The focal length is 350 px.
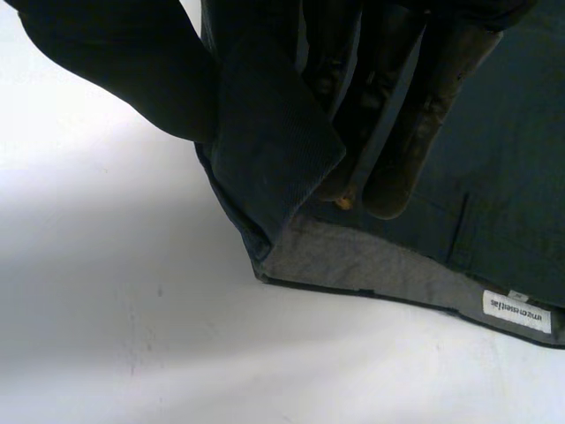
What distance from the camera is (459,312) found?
0.249 meters

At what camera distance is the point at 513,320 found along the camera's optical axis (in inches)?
10.23

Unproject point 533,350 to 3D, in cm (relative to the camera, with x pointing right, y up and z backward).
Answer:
(19.3, -10.7, -26.2)

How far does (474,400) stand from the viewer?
23.8cm

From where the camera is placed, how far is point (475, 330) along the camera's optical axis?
250mm

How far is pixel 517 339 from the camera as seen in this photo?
0.850 ft

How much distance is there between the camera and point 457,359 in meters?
0.241

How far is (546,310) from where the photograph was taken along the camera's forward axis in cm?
26.4

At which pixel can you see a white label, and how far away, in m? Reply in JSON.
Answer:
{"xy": [516, 312], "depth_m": 0.260}

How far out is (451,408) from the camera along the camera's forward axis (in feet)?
0.763

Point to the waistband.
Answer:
[344, 253]
